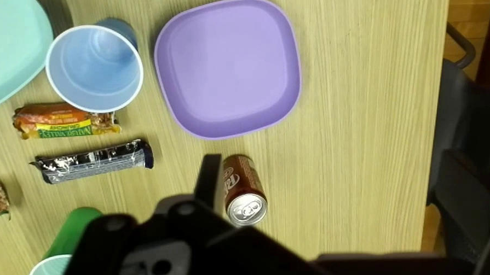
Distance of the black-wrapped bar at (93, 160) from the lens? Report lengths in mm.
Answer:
554 mm.
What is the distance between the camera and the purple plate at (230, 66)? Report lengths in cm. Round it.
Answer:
55 cm.
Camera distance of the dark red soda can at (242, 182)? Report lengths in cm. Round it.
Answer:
55 cm.
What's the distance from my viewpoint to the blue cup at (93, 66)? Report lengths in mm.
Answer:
471 mm.
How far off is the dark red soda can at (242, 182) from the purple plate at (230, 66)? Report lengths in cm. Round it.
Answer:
16 cm.
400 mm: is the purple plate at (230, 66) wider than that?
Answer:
No.
